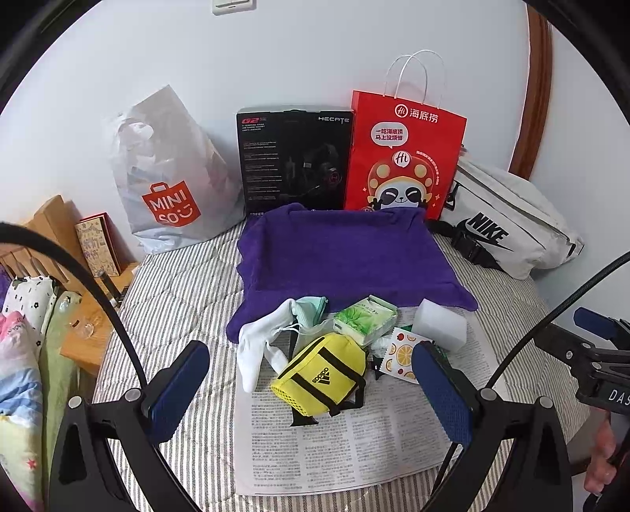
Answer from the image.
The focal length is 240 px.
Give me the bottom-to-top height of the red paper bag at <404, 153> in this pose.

26.6 centimetres.

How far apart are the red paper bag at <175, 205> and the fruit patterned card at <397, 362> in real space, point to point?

41.4 centimetres.

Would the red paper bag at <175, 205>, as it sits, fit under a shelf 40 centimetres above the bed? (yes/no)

Yes.

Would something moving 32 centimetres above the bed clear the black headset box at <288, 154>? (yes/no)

Yes.

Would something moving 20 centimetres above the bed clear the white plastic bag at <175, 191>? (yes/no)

No.

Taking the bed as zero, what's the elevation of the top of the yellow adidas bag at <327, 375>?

3.7 centimetres.

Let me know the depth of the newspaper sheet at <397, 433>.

22.6 centimetres.

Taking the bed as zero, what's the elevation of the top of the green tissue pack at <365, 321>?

4.9 centimetres.

